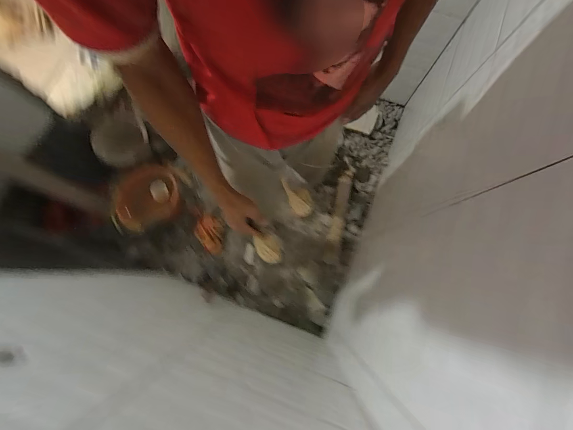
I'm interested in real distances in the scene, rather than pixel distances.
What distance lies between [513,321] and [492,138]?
1.187ft

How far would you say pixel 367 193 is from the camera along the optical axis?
141.3 centimetres

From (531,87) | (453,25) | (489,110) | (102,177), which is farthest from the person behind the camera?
(102,177)

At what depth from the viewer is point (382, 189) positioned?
1.340 metres

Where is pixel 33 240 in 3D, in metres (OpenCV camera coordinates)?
(-1.232, 0.124, 1.280)

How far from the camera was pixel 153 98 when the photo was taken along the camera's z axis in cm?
37.5

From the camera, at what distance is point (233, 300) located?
4.107 ft

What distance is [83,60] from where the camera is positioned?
61.78 inches

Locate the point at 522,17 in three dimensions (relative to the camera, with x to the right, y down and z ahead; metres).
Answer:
(0.518, -0.433, 0.578)

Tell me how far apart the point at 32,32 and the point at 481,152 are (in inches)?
94.43

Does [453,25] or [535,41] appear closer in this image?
[535,41]

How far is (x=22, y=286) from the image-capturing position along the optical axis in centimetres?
57.4

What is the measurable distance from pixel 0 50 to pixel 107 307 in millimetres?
1823

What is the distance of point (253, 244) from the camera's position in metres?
1.387

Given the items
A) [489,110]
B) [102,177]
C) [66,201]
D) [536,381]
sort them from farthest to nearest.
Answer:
[102,177], [66,201], [489,110], [536,381]

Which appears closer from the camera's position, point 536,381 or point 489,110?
point 536,381

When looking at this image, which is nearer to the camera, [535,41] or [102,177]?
[535,41]

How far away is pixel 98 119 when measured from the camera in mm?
1483

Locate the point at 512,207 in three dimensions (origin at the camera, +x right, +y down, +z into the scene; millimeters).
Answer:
(329, -10, 383)

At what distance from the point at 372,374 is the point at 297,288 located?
72.9 centimetres

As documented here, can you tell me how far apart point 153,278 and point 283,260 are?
628mm

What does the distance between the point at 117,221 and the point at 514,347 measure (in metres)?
1.335

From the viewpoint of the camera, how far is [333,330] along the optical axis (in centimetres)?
117.0
